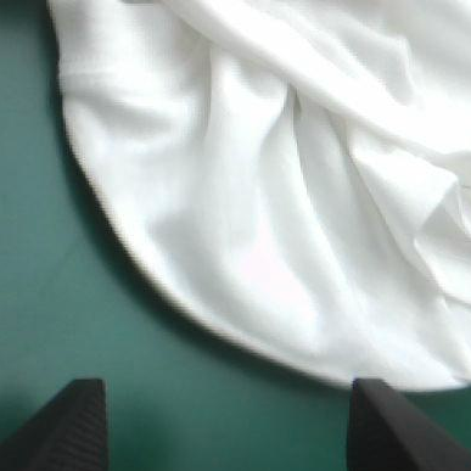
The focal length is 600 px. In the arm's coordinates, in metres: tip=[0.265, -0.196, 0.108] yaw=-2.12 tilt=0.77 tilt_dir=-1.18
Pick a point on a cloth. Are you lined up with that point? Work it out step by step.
Cloth: pixel (368, 188)
Where the gripper would land if it went straight down: (164, 419)
Offset right in the image ≈ 0.054 m
Offset up in the image ≈ 0.063 m
Image right, in the arm's axes = (cos(yaw), sin(yaw)) = (cos(-2.12), sin(-2.12)) = (-0.522, -0.853)
Image up, in the arm's axes = (-sin(yaw), cos(yaw)) = (0.853, -0.522)
Move = offset right × image right + offset up × image up = 0.054 × (-0.522, -0.853) + 0.063 × (0.853, -0.522) = (0.026, -0.079) m
Goal = tip + move = (0.265, -0.196) + (0.026, -0.079) = (0.291, -0.275) m
Distance to move = √(0.026² + (-0.079)²) = 0.083 m
Lined up (within 0.02 m)? 0.083 ≥ 0.02, so no
